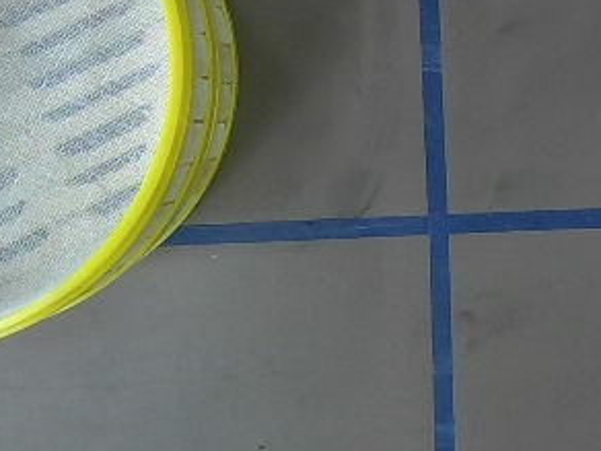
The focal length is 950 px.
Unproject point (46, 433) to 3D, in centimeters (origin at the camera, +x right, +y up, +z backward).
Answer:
(-12.6, -10.4, -50.0)

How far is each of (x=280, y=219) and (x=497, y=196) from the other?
0.107 m

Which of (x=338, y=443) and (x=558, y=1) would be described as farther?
(x=338, y=443)

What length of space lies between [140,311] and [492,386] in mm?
179

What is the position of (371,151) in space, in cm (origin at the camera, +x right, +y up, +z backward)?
(3.5, 3.6, -46.5)

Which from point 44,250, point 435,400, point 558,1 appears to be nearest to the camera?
point 44,250

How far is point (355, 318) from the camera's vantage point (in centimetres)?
47.7

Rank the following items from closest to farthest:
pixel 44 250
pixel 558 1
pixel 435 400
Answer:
pixel 44 250, pixel 558 1, pixel 435 400

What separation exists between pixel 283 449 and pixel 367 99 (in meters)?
0.181

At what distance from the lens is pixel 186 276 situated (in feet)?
1.584

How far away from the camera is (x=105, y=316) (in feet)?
1.604

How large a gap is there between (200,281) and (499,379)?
0.514 ft

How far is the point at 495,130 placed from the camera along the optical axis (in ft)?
1.504

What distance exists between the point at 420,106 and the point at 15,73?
18.6cm

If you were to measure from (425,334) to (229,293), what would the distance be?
99 millimetres

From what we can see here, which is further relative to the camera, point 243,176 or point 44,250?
point 243,176

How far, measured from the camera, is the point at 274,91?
46.6cm

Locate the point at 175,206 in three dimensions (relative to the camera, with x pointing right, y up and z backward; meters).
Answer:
(-0.050, 0.008, -0.394)

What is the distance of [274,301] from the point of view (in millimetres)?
480

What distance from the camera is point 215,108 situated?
40.5 centimetres

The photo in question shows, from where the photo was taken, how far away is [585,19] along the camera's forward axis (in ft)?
1.466

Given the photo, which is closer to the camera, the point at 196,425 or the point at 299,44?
the point at 299,44

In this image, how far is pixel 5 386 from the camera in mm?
499
